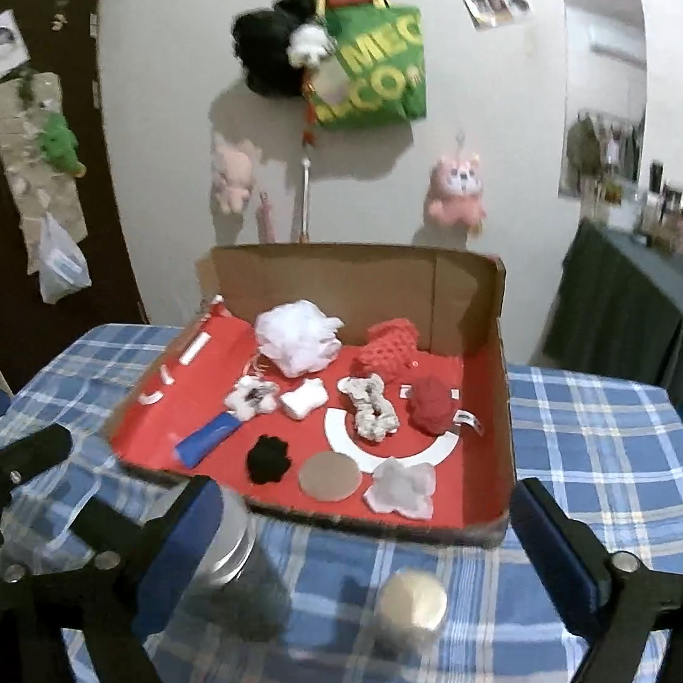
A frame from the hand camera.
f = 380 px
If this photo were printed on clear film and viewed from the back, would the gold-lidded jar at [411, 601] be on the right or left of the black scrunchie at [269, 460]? Left
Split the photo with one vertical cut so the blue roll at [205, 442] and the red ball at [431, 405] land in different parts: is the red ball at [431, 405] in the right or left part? Right
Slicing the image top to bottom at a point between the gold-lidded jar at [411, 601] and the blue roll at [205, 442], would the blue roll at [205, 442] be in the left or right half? Left
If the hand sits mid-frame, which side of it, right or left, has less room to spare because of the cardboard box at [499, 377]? Right
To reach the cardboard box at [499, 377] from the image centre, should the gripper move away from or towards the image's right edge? Towards
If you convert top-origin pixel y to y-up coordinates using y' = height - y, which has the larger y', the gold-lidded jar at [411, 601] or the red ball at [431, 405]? The red ball
